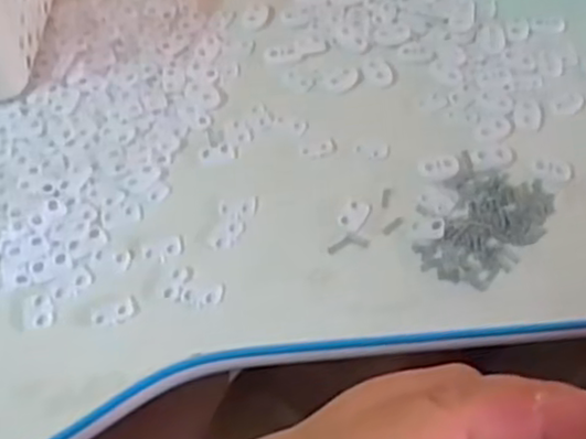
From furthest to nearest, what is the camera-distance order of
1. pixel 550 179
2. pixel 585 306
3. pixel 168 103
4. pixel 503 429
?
pixel 168 103
pixel 550 179
pixel 585 306
pixel 503 429

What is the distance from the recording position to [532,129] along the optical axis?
0.38 m

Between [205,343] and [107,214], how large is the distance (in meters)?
0.09

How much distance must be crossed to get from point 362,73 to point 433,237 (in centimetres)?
11.4

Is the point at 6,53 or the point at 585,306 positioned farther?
the point at 6,53

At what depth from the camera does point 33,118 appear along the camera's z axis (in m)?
0.41

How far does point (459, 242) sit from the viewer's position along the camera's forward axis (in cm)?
35.5

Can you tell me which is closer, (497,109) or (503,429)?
(503,429)

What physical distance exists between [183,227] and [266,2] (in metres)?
0.16

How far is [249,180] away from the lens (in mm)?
387

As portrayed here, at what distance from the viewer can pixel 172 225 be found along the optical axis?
378 mm

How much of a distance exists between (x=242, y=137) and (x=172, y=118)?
4.0 cm

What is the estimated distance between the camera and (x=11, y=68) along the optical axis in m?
0.41

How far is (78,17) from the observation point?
453 mm

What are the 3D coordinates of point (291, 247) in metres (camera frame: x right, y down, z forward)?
(0.000, 0.013, 0.365)

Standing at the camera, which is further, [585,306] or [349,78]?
[349,78]

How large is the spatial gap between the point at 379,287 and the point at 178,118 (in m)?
0.15

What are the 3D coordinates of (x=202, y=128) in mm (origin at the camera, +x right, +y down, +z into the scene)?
(-49, -51, 405)

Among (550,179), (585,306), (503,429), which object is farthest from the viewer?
(550,179)

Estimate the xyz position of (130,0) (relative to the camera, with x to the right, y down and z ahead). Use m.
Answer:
(-0.101, -0.138, 0.460)

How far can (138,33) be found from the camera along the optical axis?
0.44 metres

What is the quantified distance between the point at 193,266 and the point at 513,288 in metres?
0.15

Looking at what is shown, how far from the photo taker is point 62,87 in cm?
42.4
